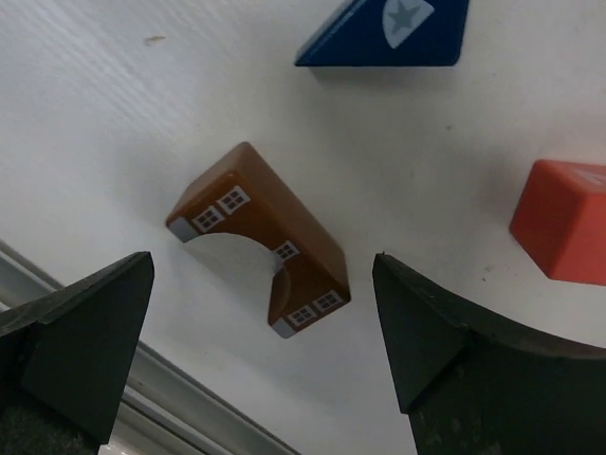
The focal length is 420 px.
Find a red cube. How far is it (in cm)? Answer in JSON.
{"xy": [557, 225], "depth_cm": 12.4}
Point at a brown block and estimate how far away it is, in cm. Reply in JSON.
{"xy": [240, 197], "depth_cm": 12.1}
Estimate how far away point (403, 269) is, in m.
0.125
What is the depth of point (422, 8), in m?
0.096
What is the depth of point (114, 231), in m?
0.164
